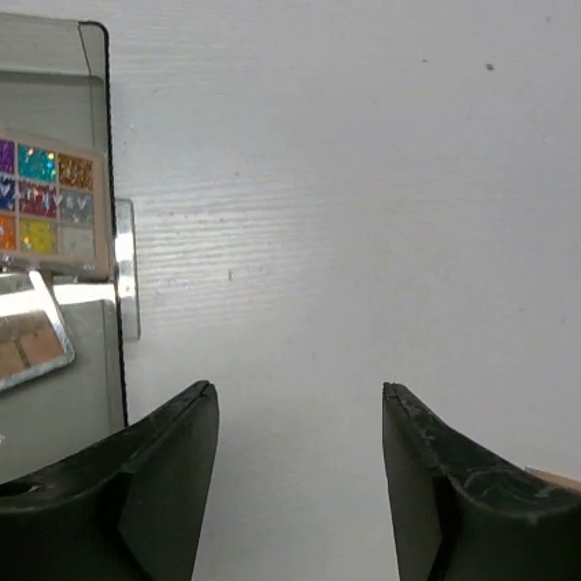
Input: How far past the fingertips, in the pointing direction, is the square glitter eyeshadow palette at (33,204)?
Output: around 0.133 m
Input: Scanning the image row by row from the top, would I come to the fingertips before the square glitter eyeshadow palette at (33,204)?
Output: no
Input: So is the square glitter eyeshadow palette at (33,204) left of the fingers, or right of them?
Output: left
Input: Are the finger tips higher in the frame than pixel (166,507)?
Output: yes
